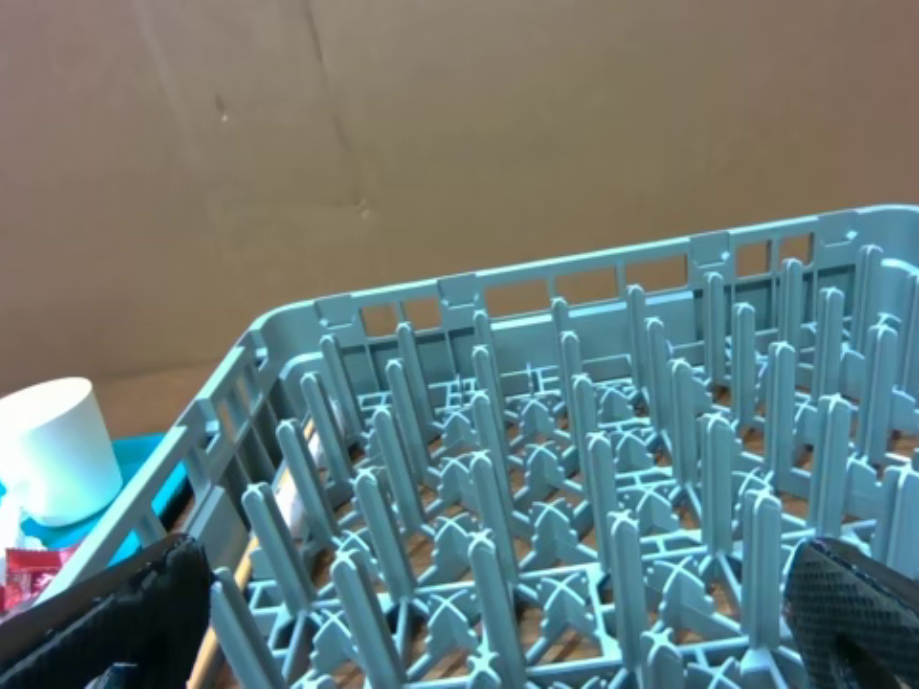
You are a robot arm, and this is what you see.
From the hand's current position, the cup at pixel column 37, row 439 is to the left.
The approach-axis offset between the TCP and the cup at pixel column 37, row 439 is 25 cm.
